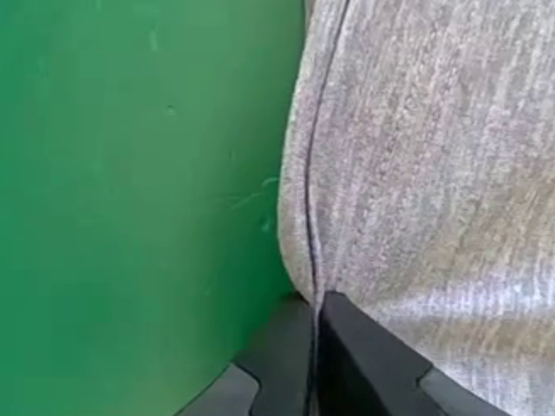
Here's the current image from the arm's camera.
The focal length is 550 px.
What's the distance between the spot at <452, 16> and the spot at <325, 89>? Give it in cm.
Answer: 3.0 cm
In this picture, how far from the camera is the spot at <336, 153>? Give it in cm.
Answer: 11.5 cm
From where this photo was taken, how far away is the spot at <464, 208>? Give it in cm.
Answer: 11.7 cm
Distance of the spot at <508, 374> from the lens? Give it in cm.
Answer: 11.9 cm
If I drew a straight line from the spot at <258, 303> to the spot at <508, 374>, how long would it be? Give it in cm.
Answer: 5.6 cm
